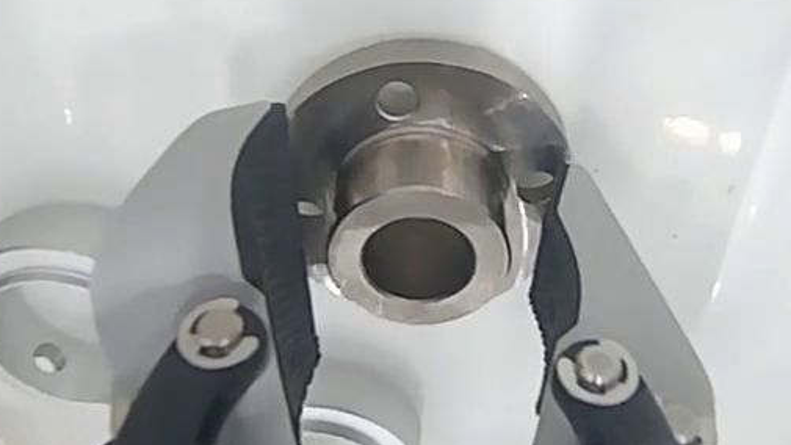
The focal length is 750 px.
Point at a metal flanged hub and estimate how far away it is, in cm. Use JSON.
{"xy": [423, 144], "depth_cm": 12.0}
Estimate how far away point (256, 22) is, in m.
0.12
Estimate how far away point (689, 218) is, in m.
0.14
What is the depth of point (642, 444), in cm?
8.0
